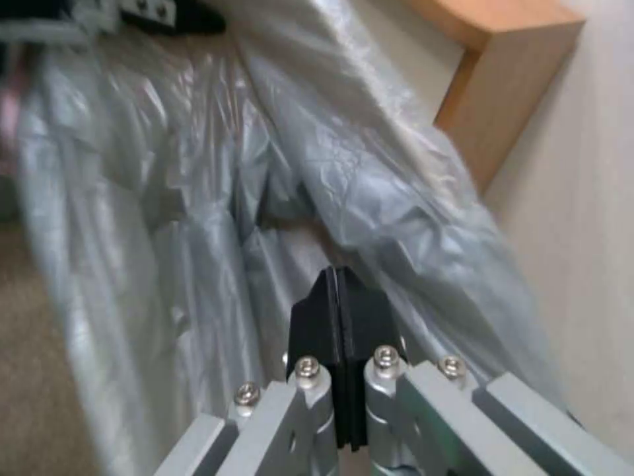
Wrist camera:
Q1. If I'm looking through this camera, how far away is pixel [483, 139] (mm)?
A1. Close to 395 mm.

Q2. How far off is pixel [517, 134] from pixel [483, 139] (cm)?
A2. Close to 18.0 cm.

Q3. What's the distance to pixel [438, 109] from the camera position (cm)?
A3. Approximately 28.8 cm.

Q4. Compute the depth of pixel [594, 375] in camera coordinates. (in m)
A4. Its depth is about 0.543 m.

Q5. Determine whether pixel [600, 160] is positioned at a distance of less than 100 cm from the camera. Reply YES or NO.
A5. YES

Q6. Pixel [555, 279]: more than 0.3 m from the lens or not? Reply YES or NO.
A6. YES

